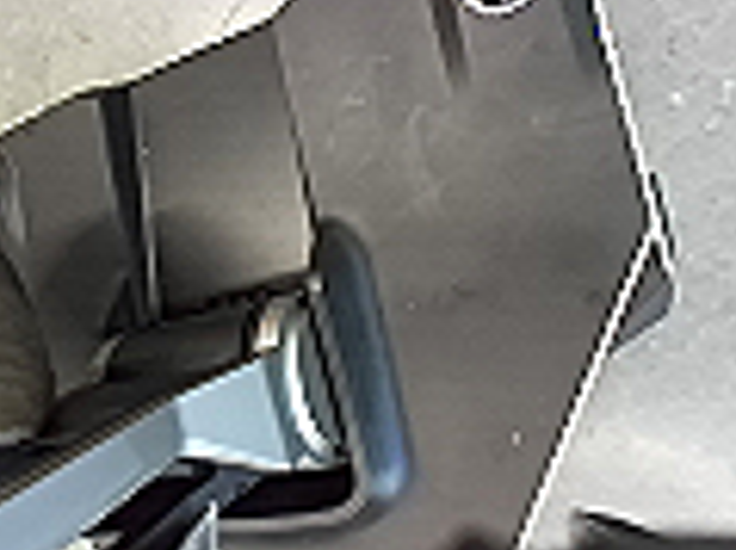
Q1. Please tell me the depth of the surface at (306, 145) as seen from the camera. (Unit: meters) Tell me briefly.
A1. 0.44 m or so.

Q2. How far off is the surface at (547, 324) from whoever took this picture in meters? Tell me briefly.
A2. 0.39 m from the camera.

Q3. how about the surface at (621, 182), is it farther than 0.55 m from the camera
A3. No.

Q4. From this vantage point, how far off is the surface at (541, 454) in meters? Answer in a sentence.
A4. Its depth is about 0.39 m.

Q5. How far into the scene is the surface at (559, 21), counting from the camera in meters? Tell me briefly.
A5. Around 0.39 m.

